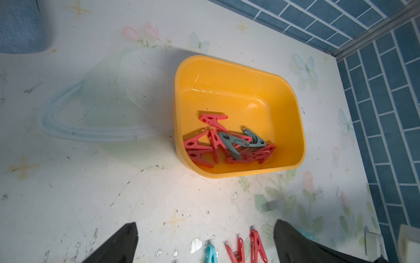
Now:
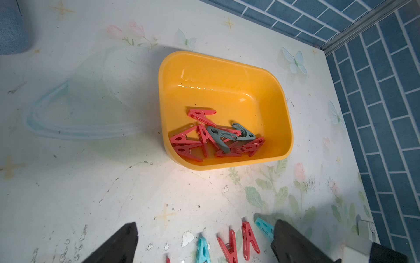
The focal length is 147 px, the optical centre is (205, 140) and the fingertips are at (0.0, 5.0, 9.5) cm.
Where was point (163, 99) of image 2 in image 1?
[178, 102]
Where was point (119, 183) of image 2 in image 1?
[130, 187]
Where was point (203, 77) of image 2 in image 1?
[216, 82]
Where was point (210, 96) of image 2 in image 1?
[222, 101]
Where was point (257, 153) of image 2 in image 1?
[268, 160]
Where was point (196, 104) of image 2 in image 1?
[208, 108]
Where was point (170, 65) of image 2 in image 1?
[186, 69]
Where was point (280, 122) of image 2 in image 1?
[293, 130]
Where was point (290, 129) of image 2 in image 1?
[303, 138]
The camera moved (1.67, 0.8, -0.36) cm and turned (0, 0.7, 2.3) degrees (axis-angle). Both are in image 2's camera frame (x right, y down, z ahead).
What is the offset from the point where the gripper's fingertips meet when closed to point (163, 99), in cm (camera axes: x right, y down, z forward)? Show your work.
Same point in image 1: (178, 102)
Lens distortion: small
With the camera's turn undone = (178, 102) rotated by (0, -0.7, -2.3) degrees = (175, 103)
Disparity in x = 175 - 163 = 12 px
Pixels from centre = 175 - 205 = -30 px
Depth = (focal length × move right - pixels from centre × move ahead) / disparity = (147 × 1.67 - (-30) × (-0.36)) / 12 = (245.49 - 10.8) / 12 = 234.69 / 12 = 19.6 cm
Right of the camera ≈ -5.6 cm
Down from the camera ≈ -5.1 cm
From the fingertips = (right, down, depth) - fingertips = (-5.6, -5.1, 19.6) - (0.0, 5.0, 9.5) = (-5.6, -10.1, 10.1) cm
Between the fingers? no
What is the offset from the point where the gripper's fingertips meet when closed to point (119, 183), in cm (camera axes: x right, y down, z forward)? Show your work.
Same point in image 1: (130, 187)
Lens distortion: small
With the camera's turn undone = (130, 187) rotated by (0, -0.7, -2.3) degrees = (130, 190)
Disparity in x = 130 - 119 = 11 px
Pixels from centre = 130 - 205 = -75 px
Depth = (focal length × move right - pixels from centre × move ahead) / disparity = (147 × 1.67 - (-75) × (-0.36)) / 11 = (245.49 - 27) / 11 = 218.49 / 11 = 19.9 cm
Right of the camera ≈ -11.6 cm
Down from the camera ≈ 5.4 cm
From the fingertips = (right, down, depth) - fingertips = (-11.6, 5.4, 19.9) - (0.0, 5.0, 9.5) = (-11.6, 0.4, 10.4) cm
Between the fingers? no
